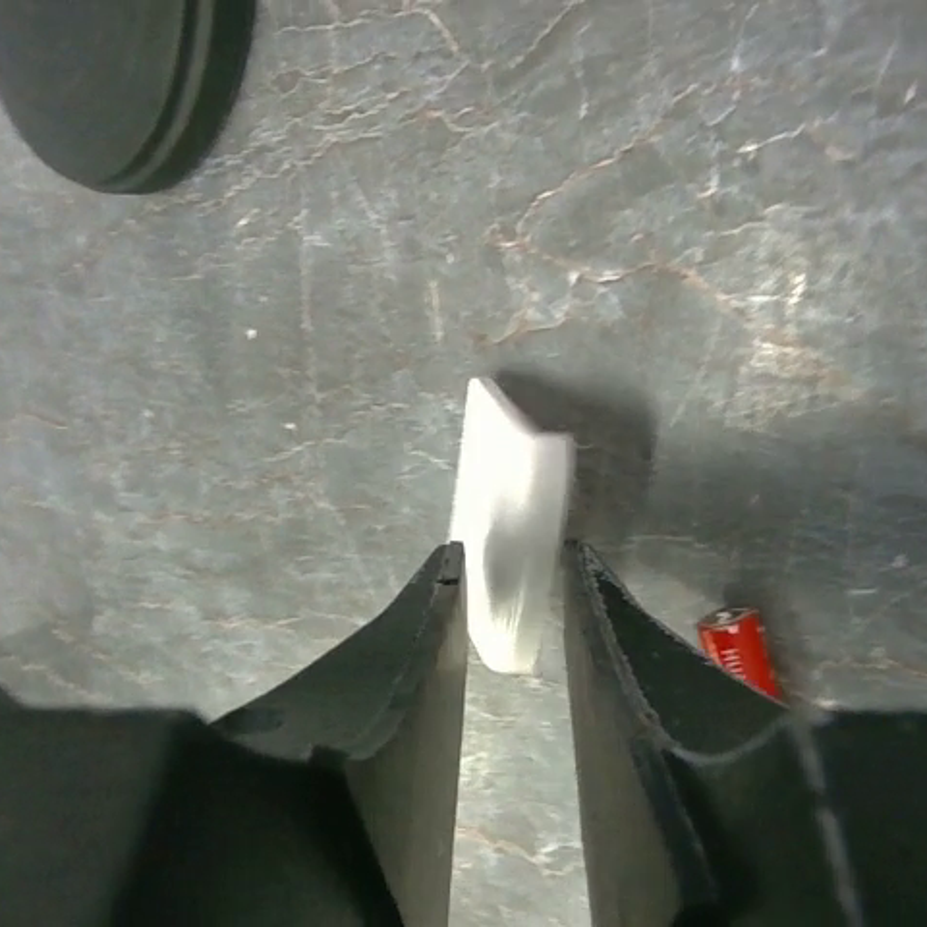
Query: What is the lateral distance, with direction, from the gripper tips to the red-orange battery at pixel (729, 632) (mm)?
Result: Right by 37 millimetres
